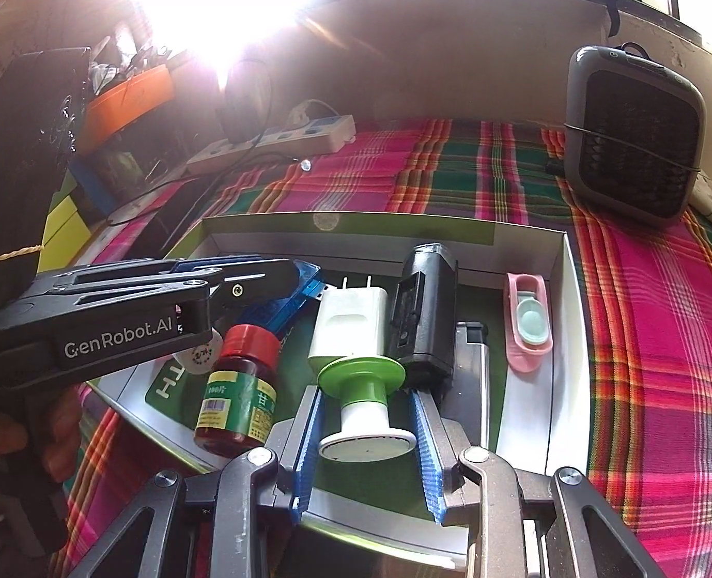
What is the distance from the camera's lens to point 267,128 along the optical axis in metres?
0.41

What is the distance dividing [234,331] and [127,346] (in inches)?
2.74

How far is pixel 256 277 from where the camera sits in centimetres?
12.9

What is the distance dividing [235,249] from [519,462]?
22.8 centimetres

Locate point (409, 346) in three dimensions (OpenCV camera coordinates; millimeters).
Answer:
(21, 22, 120)

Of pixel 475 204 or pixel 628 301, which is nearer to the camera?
pixel 628 301

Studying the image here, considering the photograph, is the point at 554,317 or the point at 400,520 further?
the point at 554,317

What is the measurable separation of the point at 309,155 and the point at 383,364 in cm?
31.0

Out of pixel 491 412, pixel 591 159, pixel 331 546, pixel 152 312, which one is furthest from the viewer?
pixel 591 159

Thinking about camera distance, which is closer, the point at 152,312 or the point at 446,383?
the point at 152,312

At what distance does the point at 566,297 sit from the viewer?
0.12 metres

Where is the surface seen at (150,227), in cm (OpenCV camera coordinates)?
(-24.0, -7.6, 31.2)

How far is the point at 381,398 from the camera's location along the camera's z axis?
10.7 centimetres

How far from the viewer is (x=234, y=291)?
4.74 inches

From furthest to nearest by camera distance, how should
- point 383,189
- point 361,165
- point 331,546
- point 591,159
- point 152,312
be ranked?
point 361,165
point 383,189
point 591,159
point 331,546
point 152,312

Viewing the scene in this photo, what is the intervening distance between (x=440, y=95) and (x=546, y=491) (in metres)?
0.43

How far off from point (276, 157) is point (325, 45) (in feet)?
0.61

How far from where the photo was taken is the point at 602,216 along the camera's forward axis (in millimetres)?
189

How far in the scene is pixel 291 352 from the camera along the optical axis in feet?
0.52

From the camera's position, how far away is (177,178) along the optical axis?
463mm

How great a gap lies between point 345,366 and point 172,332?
2.35 inches

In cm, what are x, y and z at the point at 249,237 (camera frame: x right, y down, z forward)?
(-7.6, -3.7, 21.7)

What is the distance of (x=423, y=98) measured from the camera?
36.2 cm
